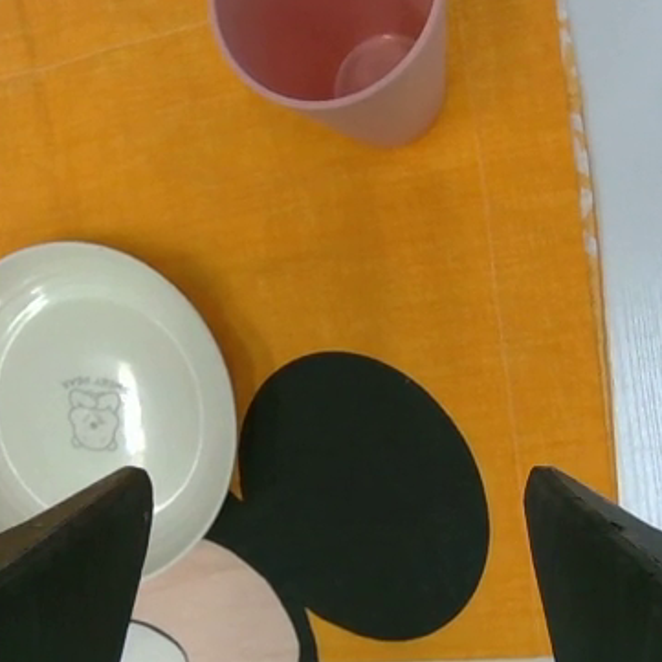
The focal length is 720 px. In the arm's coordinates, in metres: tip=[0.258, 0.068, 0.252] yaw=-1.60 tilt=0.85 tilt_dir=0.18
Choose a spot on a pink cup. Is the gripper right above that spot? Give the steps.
Pink cup: pixel (327, 19)
Spot straight below the gripper: (446, 395)
Gap right in the picture ≈ -0.054 m
Gap up in the picture ≈ 0.181 m
Picture right, in the arm's axes = (cos(yaw), sin(yaw)) = (cos(-1.60), sin(-1.60)) = (-0.029, -1.000)
Picture up, in the arm's axes = (-sin(yaw), cos(yaw)) = (1.000, -0.029)
Move = gap right · picture right + gap up · picture up = -0.054 · (-0.029, -1.000) + 0.181 · (1.000, -0.029) = (0.183, 0.049) m
New position = tip + move = (0.258, 0.068) + (0.183, 0.049) = (0.441, 0.117) m
Distance to move = √(0.183² + 0.049²) = 0.189 m
Lined up (within 0.02 m)? 0.189 ≥ 0.02, so no
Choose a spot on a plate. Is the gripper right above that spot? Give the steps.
Plate: pixel (74, 371)
Spot straight below the gripper: (446, 395)
Gap right in the picture ≈ -0.219 m
Gap up in the picture ≈ 0.010 m
Picture right, in the arm's axes = (cos(yaw), sin(yaw)) = (cos(-1.60), sin(-1.60)) = (-0.029, -1.000)
Picture up, in the arm's axes = (-sin(yaw), cos(yaw)) = (1.000, -0.029)
Move = gap right · picture right + gap up · picture up = -0.219 · (-0.029, -1.000) + 0.010 · (1.000, -0.029) = (0.016, 0.219) m
New position = tip + move = (0.258, 0.068) + (0.016, 0.219) = (0.274, 0.287) m
Distance to move = √(0.016² + 0.219²) = 0.220 m
Lined up (within 0.02 m)? 0.220 ≥ 0.02, so no
